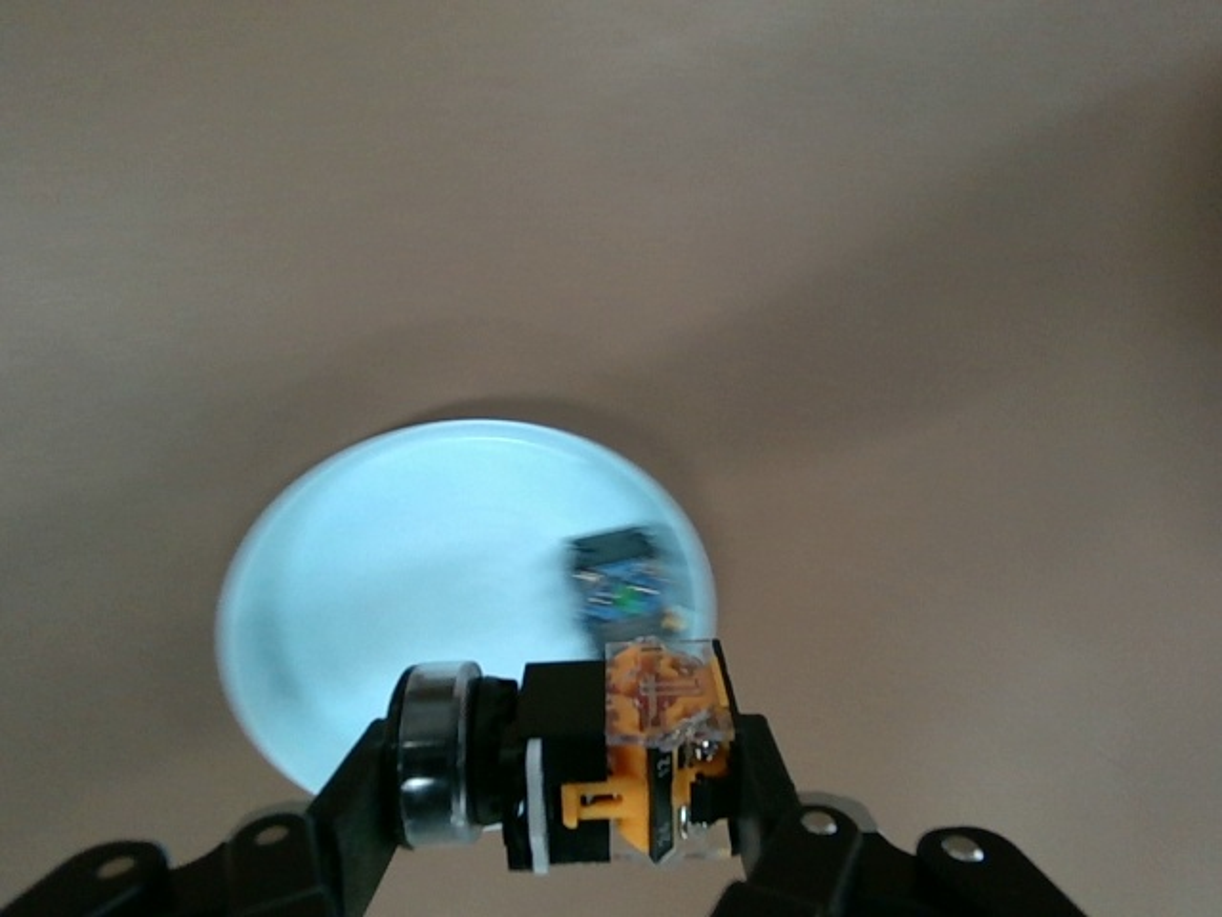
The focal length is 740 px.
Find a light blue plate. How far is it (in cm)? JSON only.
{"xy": [413, 553], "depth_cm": 28.4}
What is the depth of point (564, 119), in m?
0.246
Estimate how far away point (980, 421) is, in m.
0.320
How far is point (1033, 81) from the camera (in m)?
0.274
